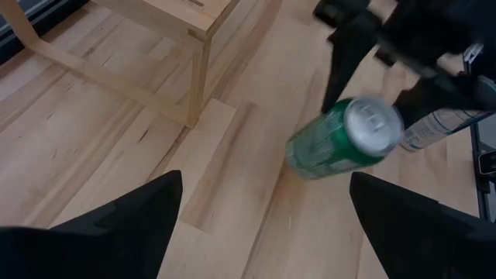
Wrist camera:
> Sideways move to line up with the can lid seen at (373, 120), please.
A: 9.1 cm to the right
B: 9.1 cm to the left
A
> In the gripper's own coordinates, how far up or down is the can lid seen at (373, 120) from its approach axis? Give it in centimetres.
0.2 cm up
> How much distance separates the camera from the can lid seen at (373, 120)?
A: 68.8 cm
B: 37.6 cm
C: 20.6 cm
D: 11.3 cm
C
